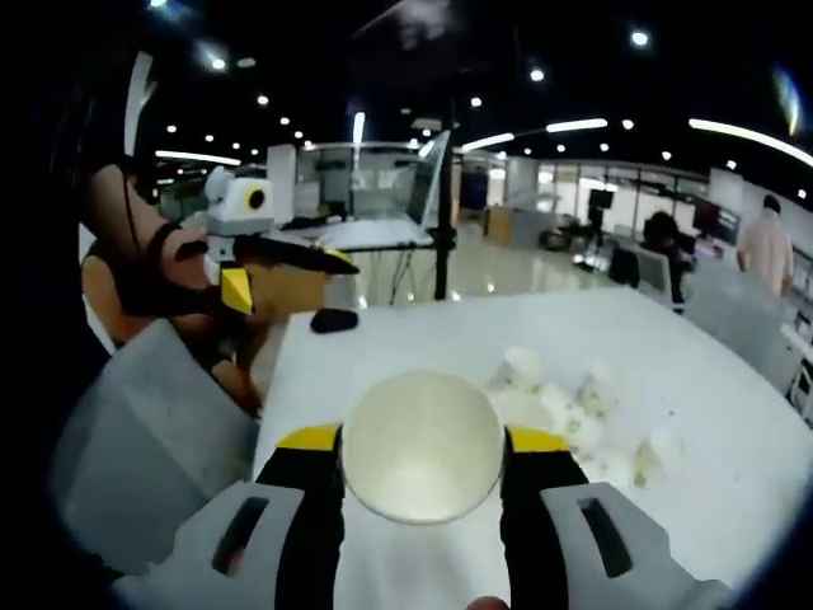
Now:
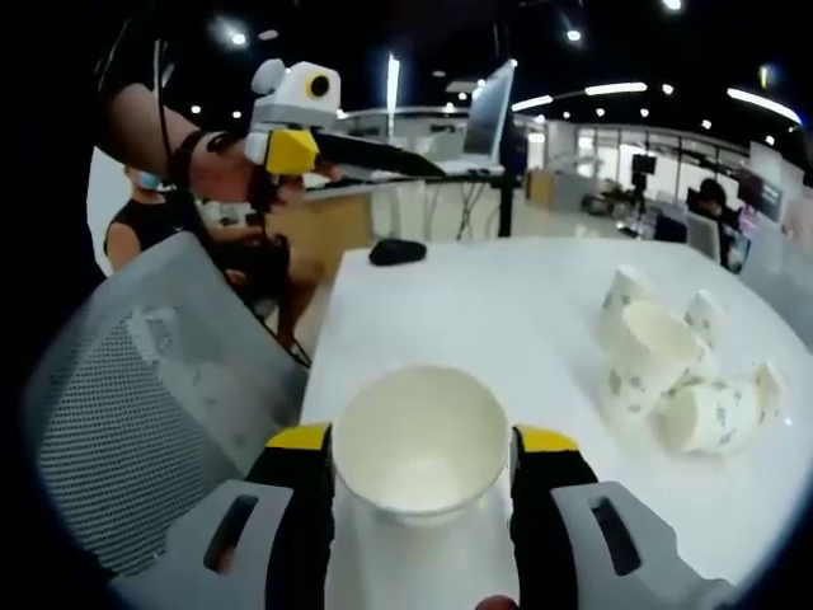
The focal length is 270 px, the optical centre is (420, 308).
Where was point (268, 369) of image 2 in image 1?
[231, 422]
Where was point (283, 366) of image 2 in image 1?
[242, 420]
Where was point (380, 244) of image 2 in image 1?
[319, 313]
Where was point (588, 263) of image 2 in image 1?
[509, 324]
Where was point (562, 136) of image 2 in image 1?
[522, 172]
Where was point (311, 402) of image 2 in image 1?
[262, 450]
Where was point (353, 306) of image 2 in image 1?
[294, 372]
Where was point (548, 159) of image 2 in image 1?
[507, 196]
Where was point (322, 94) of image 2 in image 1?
[258, 206]
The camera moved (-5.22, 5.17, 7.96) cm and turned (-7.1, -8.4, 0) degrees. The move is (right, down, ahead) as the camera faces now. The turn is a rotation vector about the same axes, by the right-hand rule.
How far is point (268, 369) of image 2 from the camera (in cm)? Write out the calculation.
Match in image 1: (231, 422)
Lens distortion: too large to triangulate
Estimated depth ≈ 22.7 cm
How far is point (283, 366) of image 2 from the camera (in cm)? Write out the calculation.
Match in image 1: (242, 420)
Lens distortion: too large to triangulate
Estimated depth ≈ 24.9 cm
